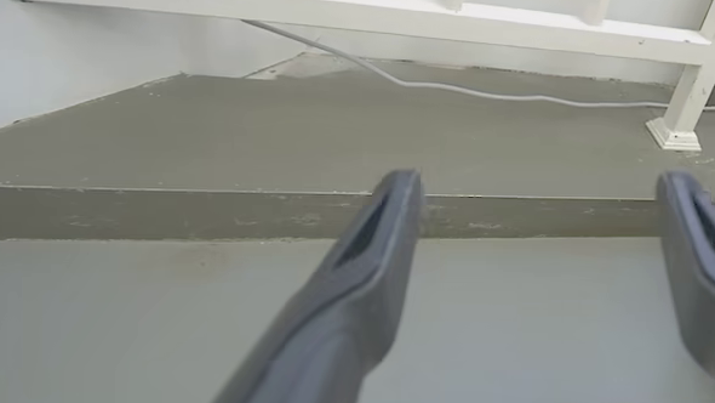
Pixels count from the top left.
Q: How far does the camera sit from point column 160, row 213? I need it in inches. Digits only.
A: 29.3
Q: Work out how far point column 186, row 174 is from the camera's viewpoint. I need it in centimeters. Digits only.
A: 74.6
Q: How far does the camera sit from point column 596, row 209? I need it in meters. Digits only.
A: 0.754
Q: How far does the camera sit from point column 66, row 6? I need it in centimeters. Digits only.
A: 75.2
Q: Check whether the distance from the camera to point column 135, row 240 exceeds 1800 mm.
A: no
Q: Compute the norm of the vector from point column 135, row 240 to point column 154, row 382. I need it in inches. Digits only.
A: 7.6
